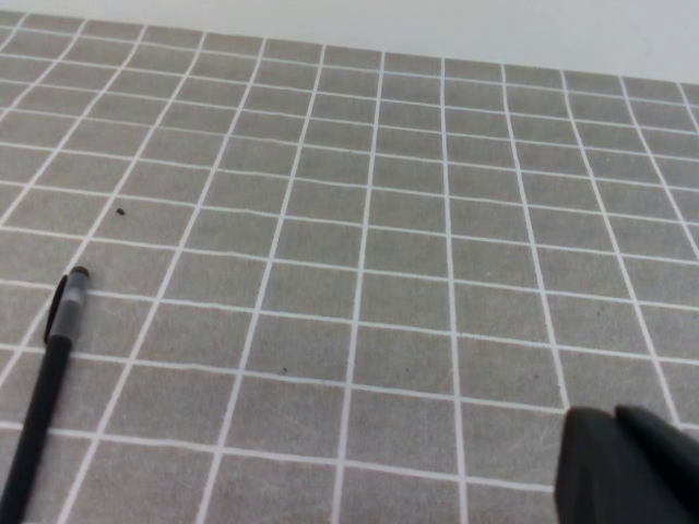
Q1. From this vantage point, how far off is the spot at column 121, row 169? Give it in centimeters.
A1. 41.3

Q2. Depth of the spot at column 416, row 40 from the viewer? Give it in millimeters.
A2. 567

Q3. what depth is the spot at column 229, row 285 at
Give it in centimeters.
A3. 34.7

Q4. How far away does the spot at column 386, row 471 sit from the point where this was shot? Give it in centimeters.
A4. 27.7

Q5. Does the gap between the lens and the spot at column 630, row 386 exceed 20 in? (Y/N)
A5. N

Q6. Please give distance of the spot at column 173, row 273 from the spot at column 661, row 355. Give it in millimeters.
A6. 266

